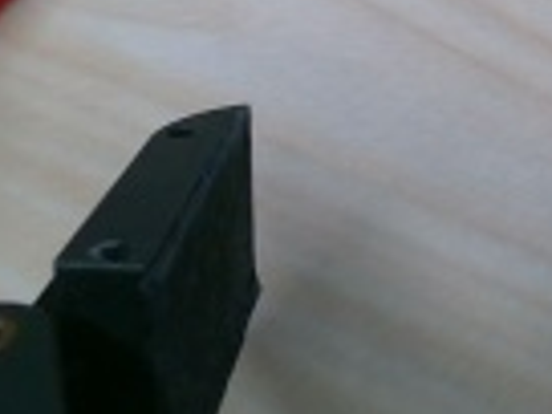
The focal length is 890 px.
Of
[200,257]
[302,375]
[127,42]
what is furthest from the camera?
[127,42]

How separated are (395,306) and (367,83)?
0.109ft

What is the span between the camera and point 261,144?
4.89 inches

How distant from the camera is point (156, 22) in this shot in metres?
0.13

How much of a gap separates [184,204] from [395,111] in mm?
56

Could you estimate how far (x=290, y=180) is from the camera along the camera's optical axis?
0.399ft

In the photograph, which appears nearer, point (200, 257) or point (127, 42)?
point (200, 257)

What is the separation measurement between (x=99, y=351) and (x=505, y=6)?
0.09 m

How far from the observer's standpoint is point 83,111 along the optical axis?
0.13 metres

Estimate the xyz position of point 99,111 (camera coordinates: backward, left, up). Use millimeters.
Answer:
(-129, 25, 14)

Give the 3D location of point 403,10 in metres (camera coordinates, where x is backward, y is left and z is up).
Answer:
(-0.130, -0.019, 0.030)

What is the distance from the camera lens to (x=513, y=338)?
0.360 ft

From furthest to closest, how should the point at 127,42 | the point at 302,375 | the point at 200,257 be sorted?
the point at 127,42 > the point at 302,375 > the point at 200,257

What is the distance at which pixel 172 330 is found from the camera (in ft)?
0.23

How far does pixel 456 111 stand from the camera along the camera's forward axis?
123mm

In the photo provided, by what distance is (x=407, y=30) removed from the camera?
0.423 feet

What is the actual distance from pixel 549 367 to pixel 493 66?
44mm

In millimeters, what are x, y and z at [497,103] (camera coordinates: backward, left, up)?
(-122, -32, 15)

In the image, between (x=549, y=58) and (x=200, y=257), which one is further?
(x=549, y=58)

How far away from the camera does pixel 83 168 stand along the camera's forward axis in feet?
0.41

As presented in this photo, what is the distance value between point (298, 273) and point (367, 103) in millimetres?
27
